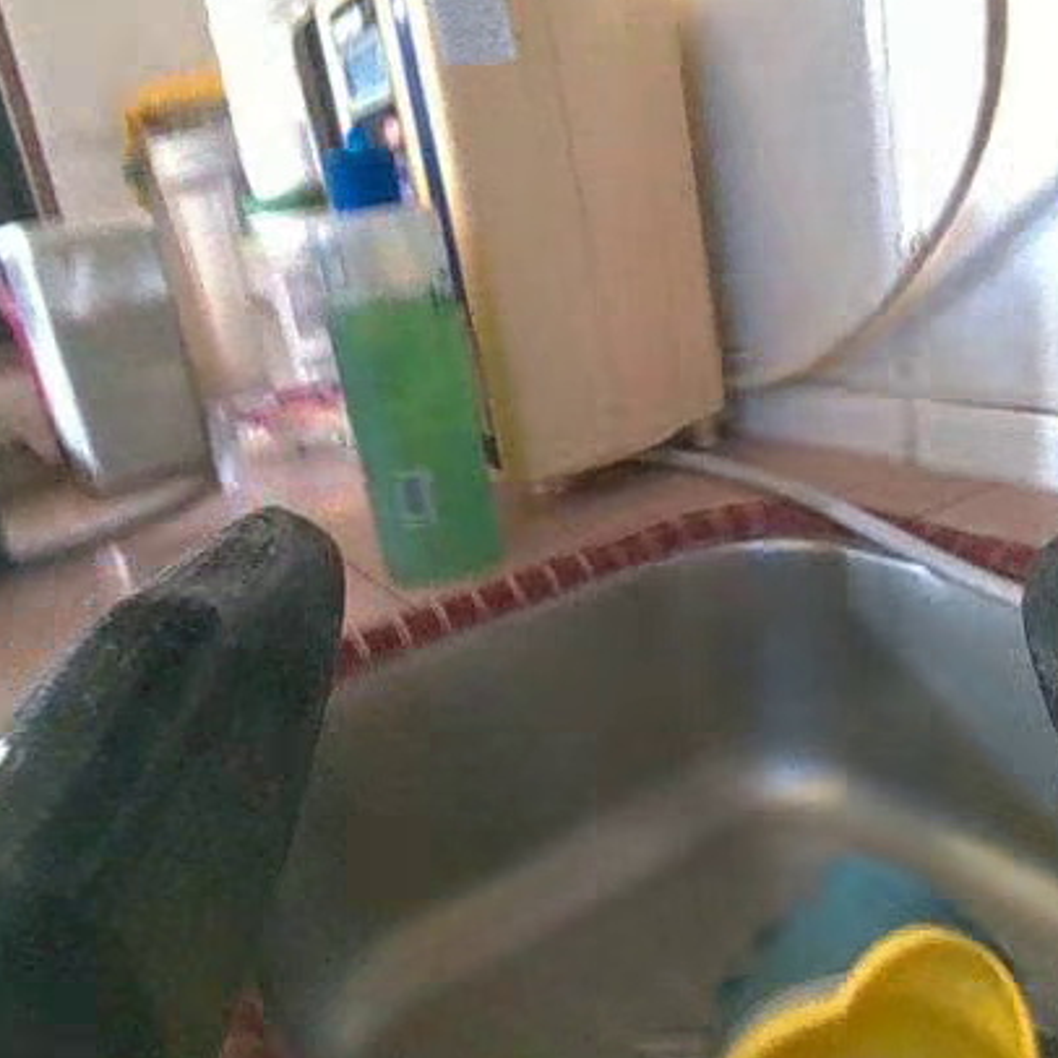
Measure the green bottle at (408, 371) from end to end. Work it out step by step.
Actual size ≈ 19.7 cm
Endpoints: (357, 148), (455, 577)
Size in pixels = √((455 − 357)² + (577 − 148)²) = 440 px
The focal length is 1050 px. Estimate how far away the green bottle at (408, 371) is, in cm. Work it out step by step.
Depth = focal length × actual size ÷ size in pixels = 1050 × 19.7 ÷ 440 = 47.0 cm
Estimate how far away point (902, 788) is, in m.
0.483
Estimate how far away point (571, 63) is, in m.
0.528
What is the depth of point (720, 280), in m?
0.632
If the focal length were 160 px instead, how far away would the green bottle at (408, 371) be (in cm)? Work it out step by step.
Depth = focal length × actual size ÷ size in pixels = 160 × 19.7 ÷ 440 = 7.2 cm
